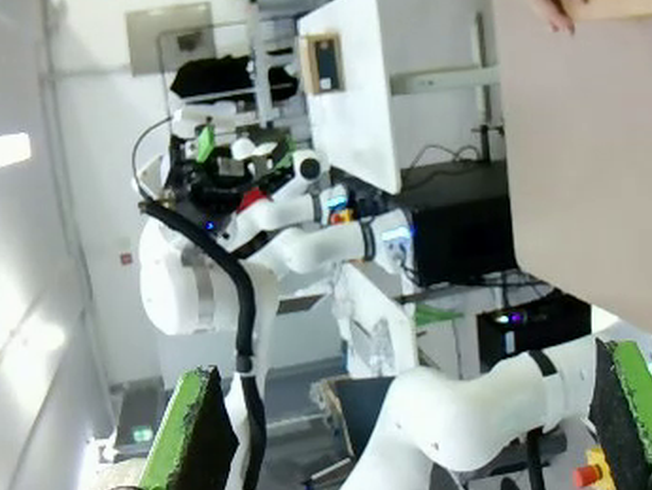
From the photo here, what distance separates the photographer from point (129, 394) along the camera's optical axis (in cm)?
554.7

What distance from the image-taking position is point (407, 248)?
6.628 ft

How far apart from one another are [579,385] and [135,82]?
499.1 cm

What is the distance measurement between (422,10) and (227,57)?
2.002m

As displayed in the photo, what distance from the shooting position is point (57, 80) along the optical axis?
16.936 ft

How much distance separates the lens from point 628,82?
700mm

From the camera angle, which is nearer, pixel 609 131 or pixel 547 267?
pixel 609 131

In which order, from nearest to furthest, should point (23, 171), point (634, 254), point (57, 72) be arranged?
point (634, 254) < point (23, 171) < point (57, 72)

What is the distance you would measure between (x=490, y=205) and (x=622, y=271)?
127.2 centimetres

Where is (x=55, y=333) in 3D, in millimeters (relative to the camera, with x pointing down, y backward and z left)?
(596, -4302, 1796)

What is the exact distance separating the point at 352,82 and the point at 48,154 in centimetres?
363.7

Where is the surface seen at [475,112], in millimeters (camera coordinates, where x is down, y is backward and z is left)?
(-610, -3075, -686)

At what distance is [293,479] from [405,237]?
11.128ft

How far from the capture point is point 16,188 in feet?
13.017

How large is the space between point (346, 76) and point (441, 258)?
614mm

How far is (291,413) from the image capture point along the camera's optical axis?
545.4 centimetres

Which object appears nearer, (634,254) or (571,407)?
(634,254)

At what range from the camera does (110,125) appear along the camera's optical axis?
5284 millimetres

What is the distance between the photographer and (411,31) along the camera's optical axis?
3486 millimetres

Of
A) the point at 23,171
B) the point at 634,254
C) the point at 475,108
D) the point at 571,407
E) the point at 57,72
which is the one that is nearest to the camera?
the point at 634,254

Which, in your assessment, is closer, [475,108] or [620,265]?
[620,265]

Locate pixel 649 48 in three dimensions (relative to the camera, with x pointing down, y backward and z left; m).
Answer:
(-0.206, -0.646, -0.339)

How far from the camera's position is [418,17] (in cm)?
335.1
